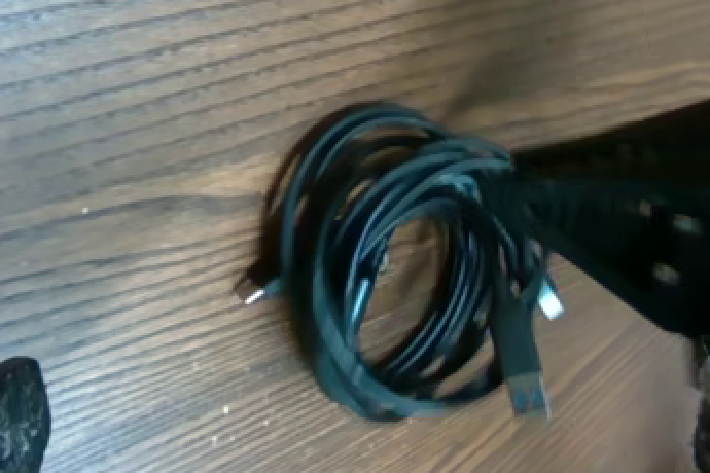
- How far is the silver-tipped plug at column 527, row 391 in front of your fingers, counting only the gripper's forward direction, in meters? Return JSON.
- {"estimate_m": 0.134}
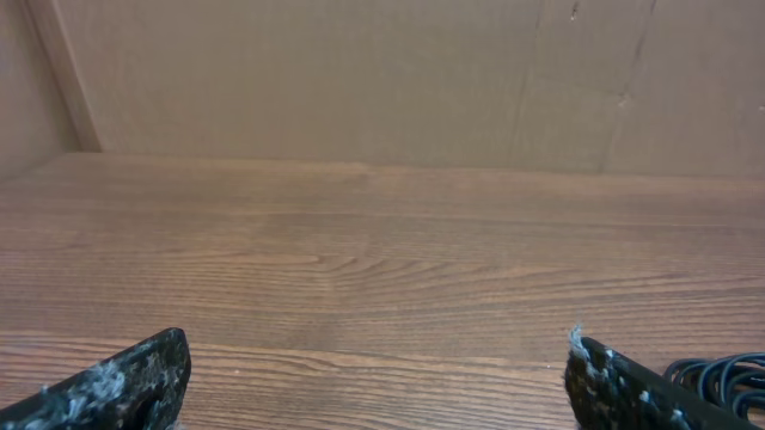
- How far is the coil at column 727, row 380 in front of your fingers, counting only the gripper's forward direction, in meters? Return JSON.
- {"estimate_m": 0.122}
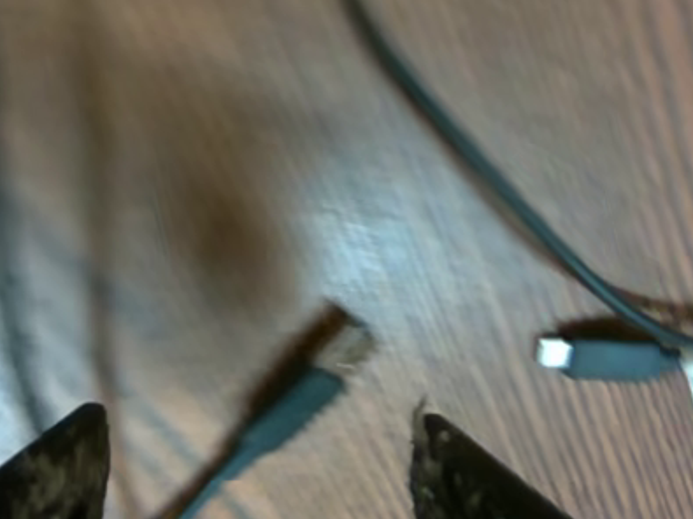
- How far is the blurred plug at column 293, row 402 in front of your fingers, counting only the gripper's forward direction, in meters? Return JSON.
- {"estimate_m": 0.035}
